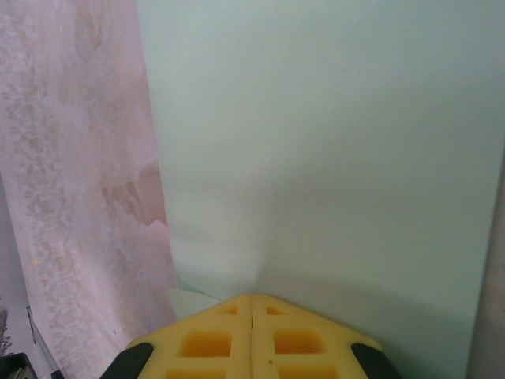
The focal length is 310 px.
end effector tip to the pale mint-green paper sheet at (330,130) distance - 5.8 centimeters
